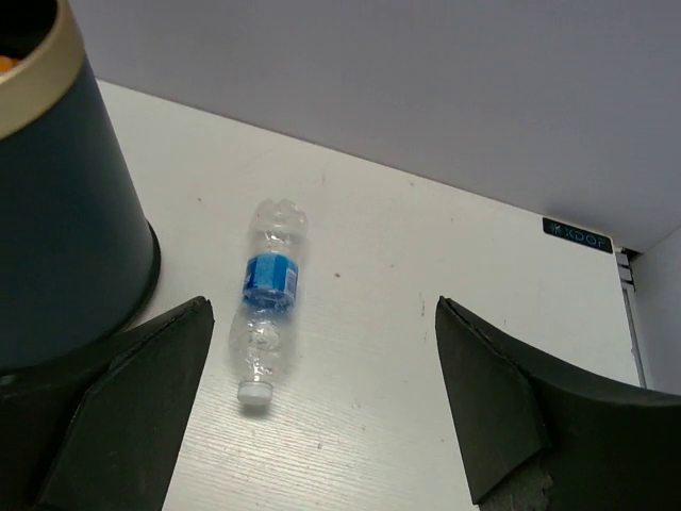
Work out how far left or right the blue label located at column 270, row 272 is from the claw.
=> 6.7 centimetres left
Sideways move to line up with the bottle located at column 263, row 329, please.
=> 7.0 centimetres left
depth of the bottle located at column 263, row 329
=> 40.8 centimetres
